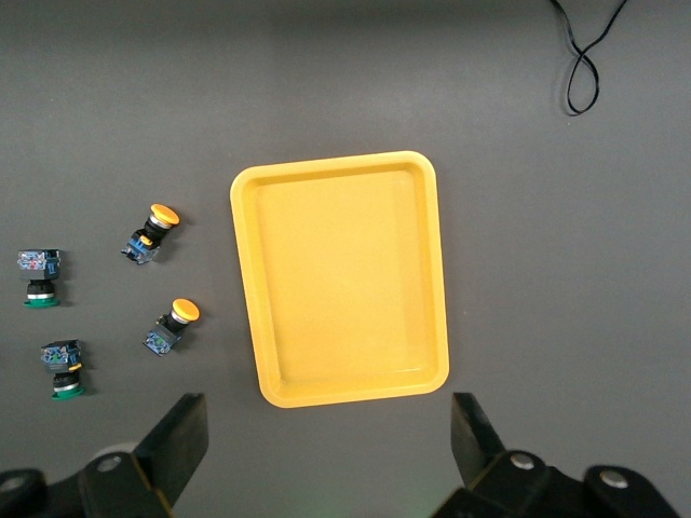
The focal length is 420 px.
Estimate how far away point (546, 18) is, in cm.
53.0
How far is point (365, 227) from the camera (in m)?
0.571
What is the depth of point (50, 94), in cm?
54.5
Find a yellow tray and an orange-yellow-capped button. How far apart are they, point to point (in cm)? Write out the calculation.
Yellow tray: at (339, 243), depth ≈ 57.5 cm
Orange-yellow-capped button: at (164, 213), depth ≈ 54.6 cm
Difference in the image plane ≈ 23.2 cm
Depth difference = 57.5 − 54.6 = 2.9 cm
Total distance = √(difference in the image plane² + depth difference²) = √(23.2² + 2.9²) = 23.4 cm
